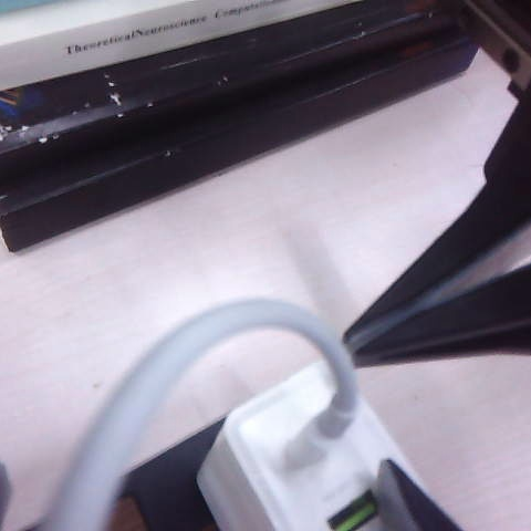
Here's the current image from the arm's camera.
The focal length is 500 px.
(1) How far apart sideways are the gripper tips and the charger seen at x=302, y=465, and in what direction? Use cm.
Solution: 2.2 cm to the right
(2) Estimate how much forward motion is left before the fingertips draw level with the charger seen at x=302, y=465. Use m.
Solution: 0.007 m
